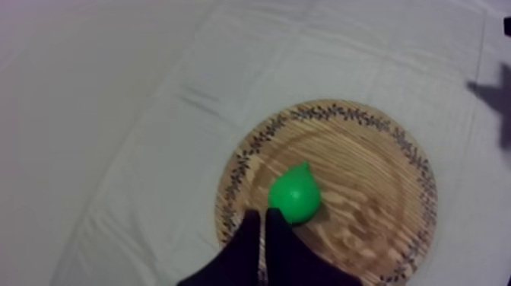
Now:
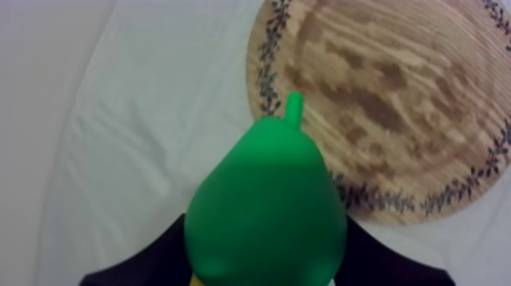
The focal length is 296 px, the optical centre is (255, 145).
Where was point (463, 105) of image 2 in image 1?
[375, 229]
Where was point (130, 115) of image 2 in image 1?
[131, 225]
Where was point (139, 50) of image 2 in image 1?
[141, 177]
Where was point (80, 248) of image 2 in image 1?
out of view
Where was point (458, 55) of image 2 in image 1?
[373, 192]
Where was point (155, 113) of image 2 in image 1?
[150, 227]
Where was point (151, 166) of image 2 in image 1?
[145, 265]
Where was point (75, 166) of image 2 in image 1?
[84, 254]
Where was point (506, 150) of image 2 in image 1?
[412, 260]
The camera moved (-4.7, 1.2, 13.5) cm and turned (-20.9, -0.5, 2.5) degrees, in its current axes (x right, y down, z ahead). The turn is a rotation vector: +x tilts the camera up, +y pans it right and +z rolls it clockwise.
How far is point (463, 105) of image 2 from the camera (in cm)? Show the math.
Match in image 1: (375, 229)
Lens distortion: too large to triangulate
Estimated depth ≈ 24.8 cm
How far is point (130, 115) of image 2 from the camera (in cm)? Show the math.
Match in image 1: (131, 225)
Lens distortion: too large to triangulate
Estimated depth ≈ 37.8 cm
